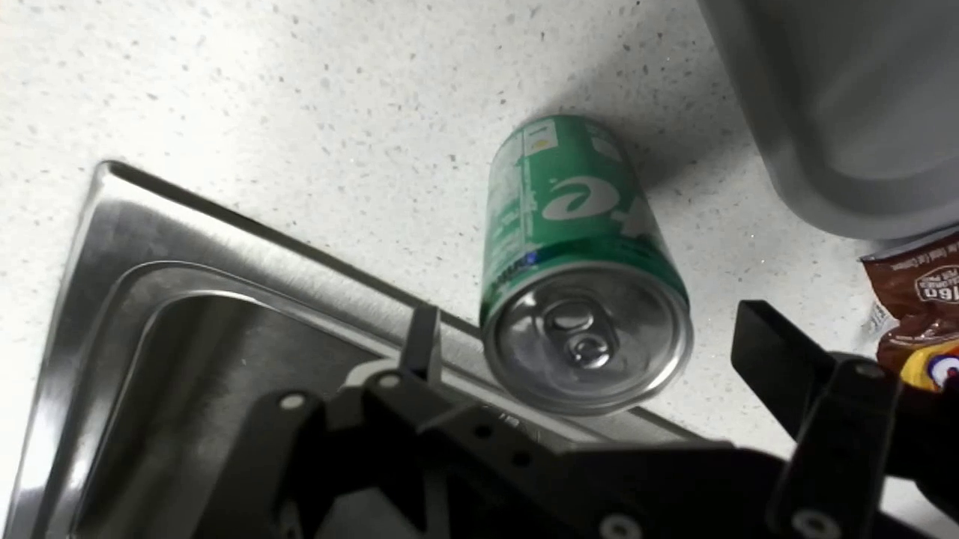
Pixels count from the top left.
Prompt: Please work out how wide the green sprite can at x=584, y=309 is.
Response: About 0.05 m

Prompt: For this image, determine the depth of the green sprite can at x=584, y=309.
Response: About 0.14 m

